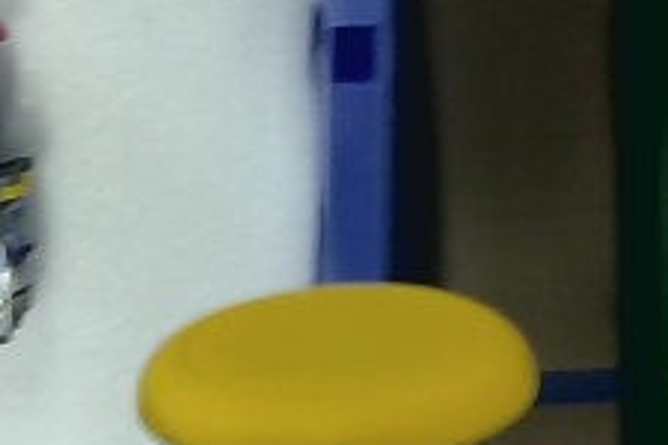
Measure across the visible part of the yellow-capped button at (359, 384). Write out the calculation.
Physical span ≈ 4.2 cm
Edge pixels: (141, 384), (535, 384)
Span in the image = 535 - 141 = 394 px
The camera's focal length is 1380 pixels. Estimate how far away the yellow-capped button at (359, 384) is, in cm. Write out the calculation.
Depth = focal length * physical span / span in the image = 1380 * 4.2 / 394 = 14.7 cm
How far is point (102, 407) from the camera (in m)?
0.36
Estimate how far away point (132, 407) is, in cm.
36.3
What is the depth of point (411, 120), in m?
0.38
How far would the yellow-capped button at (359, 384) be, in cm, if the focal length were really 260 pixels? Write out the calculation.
Depth = focal length * physical span / span in the image = 260 * 4.2 / 394 = 2.8 cm
